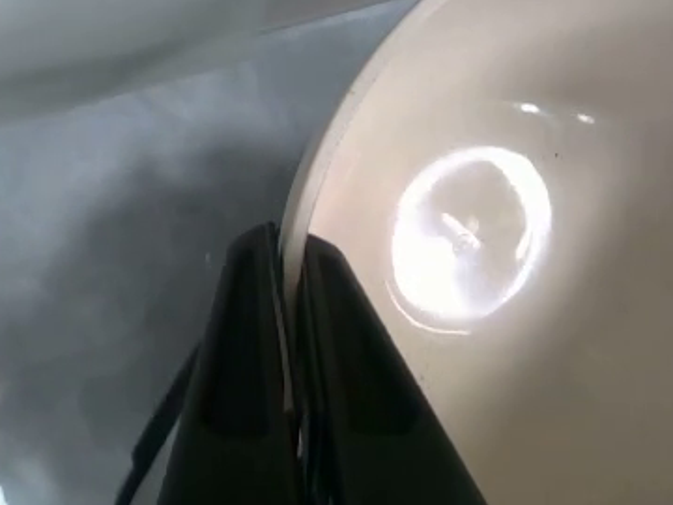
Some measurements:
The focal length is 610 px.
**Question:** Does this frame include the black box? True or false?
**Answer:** false

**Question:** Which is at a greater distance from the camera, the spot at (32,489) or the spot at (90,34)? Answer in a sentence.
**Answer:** The spot at (32,489) sits farther back.

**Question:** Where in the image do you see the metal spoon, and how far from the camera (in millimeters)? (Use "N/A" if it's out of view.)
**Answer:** N/A

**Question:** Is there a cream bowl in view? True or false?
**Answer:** true

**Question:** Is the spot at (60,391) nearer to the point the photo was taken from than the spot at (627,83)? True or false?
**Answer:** false

